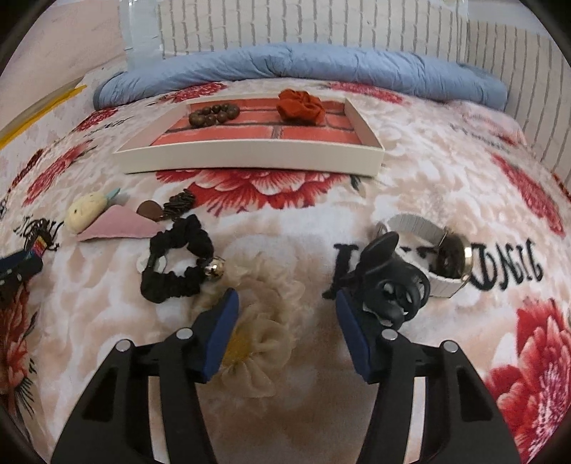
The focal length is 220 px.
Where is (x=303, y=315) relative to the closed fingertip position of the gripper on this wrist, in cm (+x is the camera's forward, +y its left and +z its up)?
(-0.9, -0.9, -1.0)

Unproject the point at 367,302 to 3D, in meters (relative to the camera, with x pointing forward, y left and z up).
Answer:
(0.105, -0.042, -0.035)

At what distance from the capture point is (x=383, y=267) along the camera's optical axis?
10.9 centimetres

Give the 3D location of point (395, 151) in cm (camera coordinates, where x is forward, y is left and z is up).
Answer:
(26.7, -15.4, 11.6)

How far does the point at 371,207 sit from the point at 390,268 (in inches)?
3.78

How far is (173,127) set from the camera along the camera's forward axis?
0.329 metres

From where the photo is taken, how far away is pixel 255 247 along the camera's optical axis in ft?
0.519

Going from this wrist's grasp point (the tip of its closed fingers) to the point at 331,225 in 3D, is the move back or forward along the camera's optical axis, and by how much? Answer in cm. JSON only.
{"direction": "forward", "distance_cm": 4.6}

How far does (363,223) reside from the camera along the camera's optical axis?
0.580ft

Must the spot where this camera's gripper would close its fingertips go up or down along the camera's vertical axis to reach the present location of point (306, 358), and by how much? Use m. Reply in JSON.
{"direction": "down", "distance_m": 0.028}

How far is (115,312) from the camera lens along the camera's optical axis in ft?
0.372

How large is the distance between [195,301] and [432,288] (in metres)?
0.152

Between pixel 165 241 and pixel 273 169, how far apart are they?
136 mm

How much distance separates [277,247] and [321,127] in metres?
0.239

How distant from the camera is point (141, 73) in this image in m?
0.629

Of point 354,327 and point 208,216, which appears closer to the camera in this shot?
point 354,327

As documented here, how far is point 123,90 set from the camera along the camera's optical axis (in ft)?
2.104

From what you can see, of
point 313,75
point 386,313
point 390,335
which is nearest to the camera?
point 390,335

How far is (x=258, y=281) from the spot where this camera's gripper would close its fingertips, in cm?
2.7

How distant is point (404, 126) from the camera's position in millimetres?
330

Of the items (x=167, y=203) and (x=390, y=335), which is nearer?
(x=390, y=335)

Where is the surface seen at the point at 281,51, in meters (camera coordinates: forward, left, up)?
(0.613, 0.017, 0.680)

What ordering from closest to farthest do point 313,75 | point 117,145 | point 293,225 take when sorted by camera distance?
point 293,225 → point 117,145 → point 313,75

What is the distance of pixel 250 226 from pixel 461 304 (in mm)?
174

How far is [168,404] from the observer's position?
0.129 ft

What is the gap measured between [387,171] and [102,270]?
31.2cm

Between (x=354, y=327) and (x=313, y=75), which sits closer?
(x=354, y=327)
